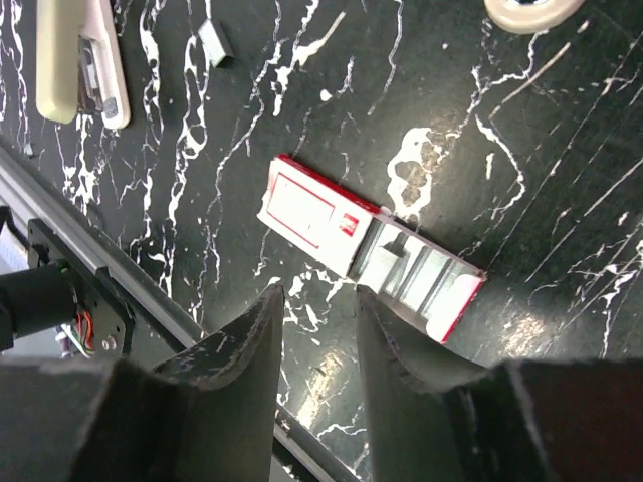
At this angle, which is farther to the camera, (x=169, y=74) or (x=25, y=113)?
(x=25, y=113)

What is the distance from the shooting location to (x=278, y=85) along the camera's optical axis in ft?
0.724

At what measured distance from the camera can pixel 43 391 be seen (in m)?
0.033

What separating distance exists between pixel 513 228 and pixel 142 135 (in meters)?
0.272

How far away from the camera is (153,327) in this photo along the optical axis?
34.7cm

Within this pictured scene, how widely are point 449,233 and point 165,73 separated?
0.224 meters

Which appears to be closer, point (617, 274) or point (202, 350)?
point (202, 350)

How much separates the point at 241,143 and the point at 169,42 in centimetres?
9.4

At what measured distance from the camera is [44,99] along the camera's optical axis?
0.264 metres

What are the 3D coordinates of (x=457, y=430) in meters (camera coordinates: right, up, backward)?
(0.017, -0.023, -0.049)

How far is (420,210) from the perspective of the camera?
188mm

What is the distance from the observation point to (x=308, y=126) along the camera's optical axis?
215mm

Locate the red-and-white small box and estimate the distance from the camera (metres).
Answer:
(322, 220), 0.208 metres

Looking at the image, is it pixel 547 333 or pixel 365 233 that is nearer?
pixel 547 333

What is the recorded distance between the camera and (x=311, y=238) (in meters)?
0.215

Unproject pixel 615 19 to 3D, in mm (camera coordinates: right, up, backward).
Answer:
(100, 78, -135)

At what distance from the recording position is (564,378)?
3.4 cm

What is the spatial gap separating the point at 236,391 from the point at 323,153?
162 millimetres
